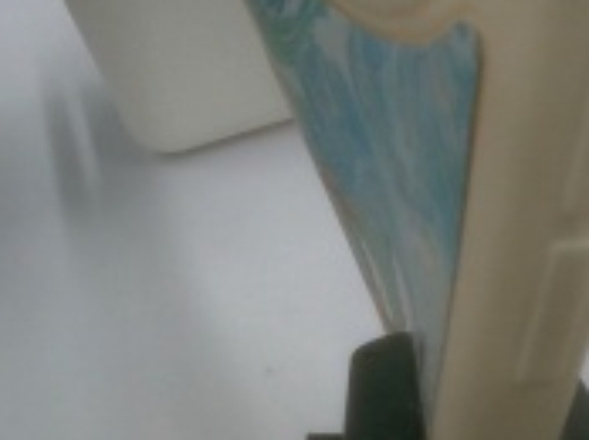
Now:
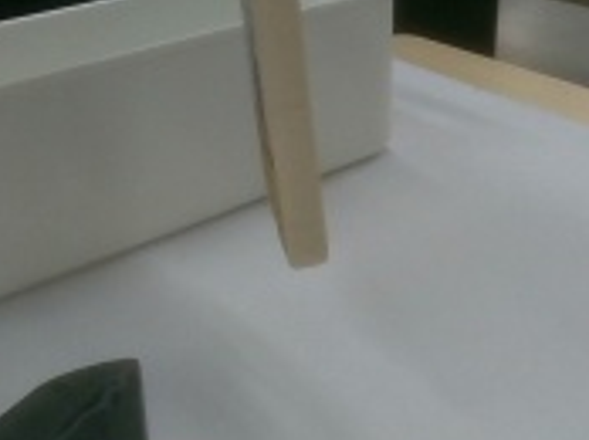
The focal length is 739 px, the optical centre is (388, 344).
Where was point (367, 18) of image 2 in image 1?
out of view
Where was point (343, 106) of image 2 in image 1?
out of view
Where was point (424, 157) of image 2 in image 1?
out of view
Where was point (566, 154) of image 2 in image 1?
out of view
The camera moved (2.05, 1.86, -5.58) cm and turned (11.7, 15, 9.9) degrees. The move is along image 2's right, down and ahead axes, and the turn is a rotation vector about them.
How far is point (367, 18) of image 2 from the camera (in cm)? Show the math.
Match in image 1: out of view, so can't triangulate
Depth by eye ~ 37.9 cm
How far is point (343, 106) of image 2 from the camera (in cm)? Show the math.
Match in image 1: out of view, so can't triangulate
Depth by eye ~ 39.8 cm
